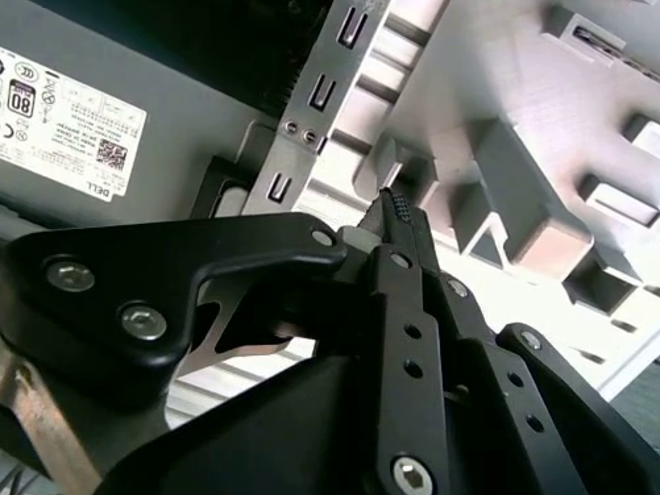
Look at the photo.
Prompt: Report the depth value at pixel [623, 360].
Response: Approx. 44.1 centimeters.

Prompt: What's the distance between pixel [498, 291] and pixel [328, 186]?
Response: Approx. 16.0 centimeters.

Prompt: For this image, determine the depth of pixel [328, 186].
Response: Approx. 37.2 centimeters.

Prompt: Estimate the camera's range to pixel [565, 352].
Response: Approx. 43.7 centimeters.

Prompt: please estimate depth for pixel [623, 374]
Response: Approx. 44.9 centimeters.

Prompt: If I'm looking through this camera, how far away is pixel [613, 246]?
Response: Approx. 37.3 centimeters.

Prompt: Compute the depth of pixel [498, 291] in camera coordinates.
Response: Approx. 40.8 centimeters.

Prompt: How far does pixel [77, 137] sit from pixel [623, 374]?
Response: Approx. 46.3 centimeters.

